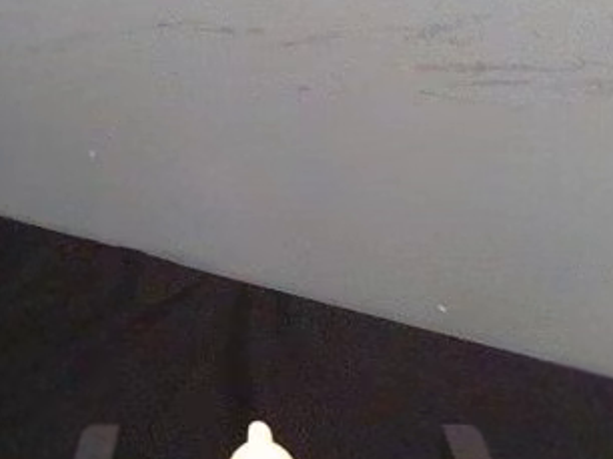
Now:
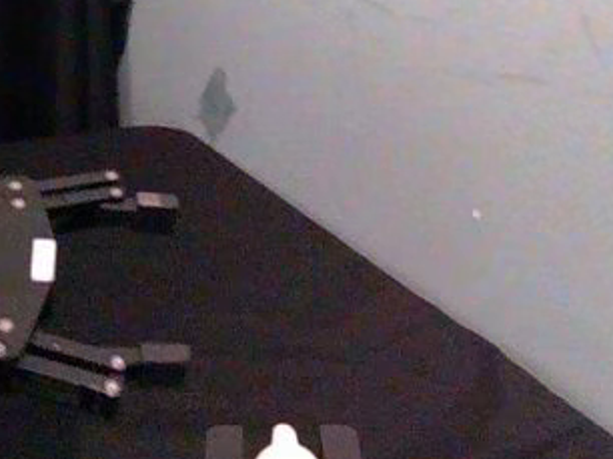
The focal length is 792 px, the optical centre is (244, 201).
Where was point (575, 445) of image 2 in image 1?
[197, 292]
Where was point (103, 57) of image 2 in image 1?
out of view
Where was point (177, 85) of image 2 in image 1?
out of view
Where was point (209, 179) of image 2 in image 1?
out of view
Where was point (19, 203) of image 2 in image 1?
out of view
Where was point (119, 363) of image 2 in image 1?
out of view
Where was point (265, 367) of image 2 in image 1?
out of view
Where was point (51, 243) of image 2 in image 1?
out of view
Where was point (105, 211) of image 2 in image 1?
out of view
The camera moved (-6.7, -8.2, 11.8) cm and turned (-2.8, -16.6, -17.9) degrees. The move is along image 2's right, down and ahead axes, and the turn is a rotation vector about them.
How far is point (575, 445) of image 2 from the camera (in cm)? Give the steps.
In image 1: (197, 292)
Lens distortion: small
Without the rotation = (197, 292) rotated by (2.8, 16.6, 17.9) degrees = (405, 272)
Shift in y = 272 - 445 = -173 px
Pixels from centre = 272 - 201 = 71 px
Depth = (focal length · move down - pixels from centre · move ahead) / shift = (792 · (-8.2) - 71 · 11.8) / (-173) = (-6494.4 - 837.8) / (-173) = -7332.2 / (-173) = 42.4 cm
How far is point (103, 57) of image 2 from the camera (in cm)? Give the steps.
In image 1: out of view, so can't triangulate
Depth by eye ≈ 91.4 cm
